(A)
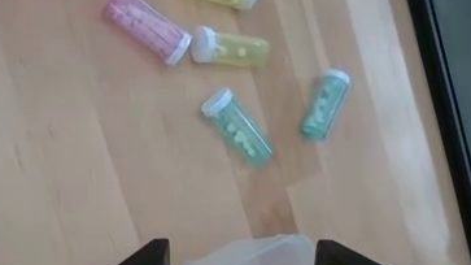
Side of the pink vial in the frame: left.
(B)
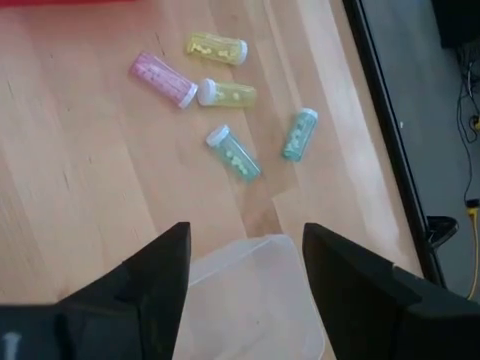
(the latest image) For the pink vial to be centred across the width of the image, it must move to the right.
